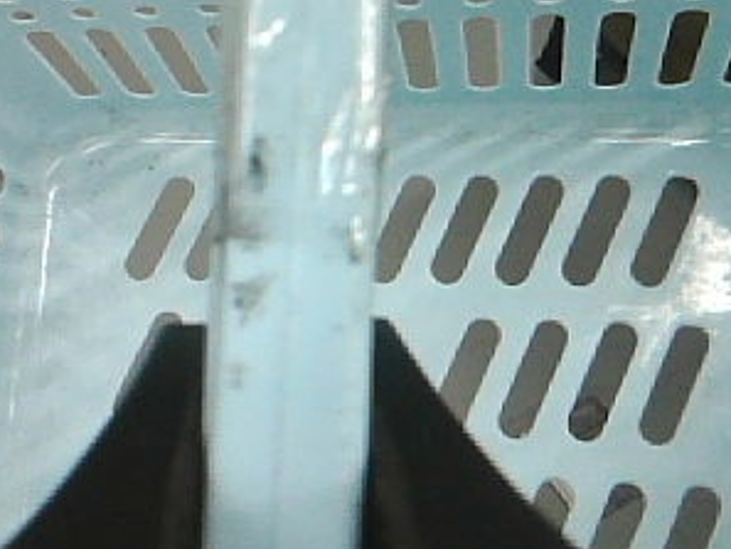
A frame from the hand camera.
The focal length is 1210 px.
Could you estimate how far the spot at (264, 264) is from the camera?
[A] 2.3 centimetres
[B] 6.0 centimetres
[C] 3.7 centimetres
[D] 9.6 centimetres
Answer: [D]
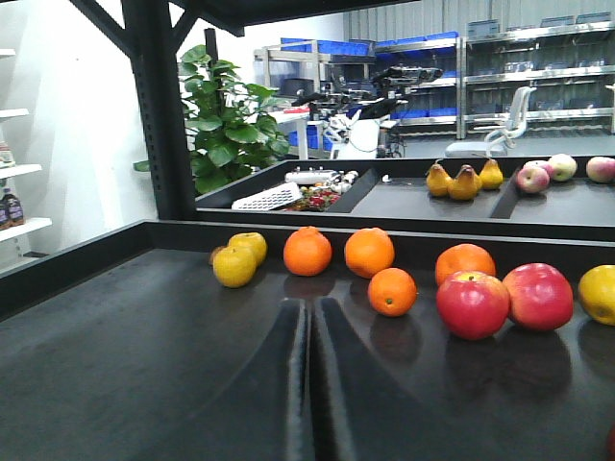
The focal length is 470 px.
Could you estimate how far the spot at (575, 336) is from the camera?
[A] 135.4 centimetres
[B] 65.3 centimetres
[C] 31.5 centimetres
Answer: [B]
